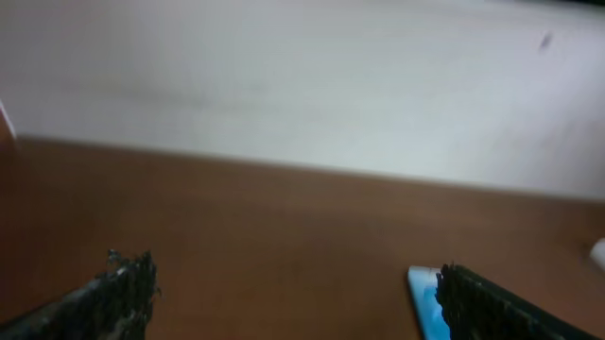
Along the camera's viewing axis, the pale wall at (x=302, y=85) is 24.0 in out.
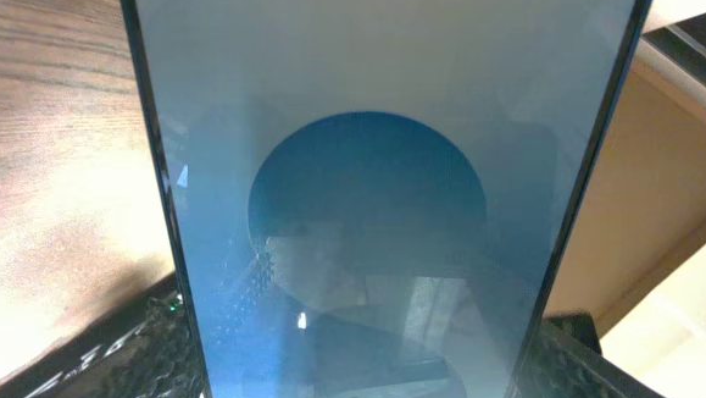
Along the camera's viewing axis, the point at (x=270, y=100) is 2.7 in out.
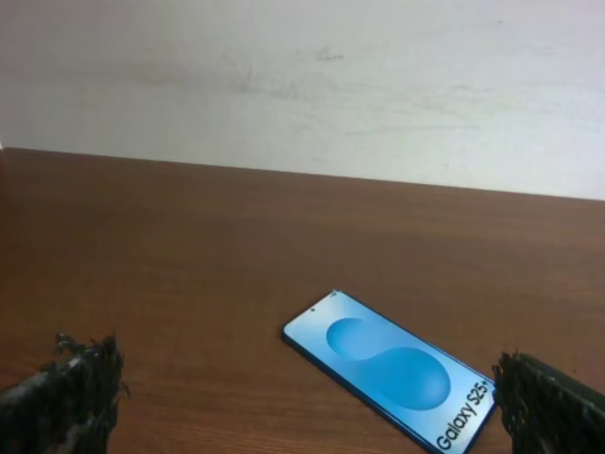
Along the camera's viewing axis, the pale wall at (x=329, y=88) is 22.3 in out.
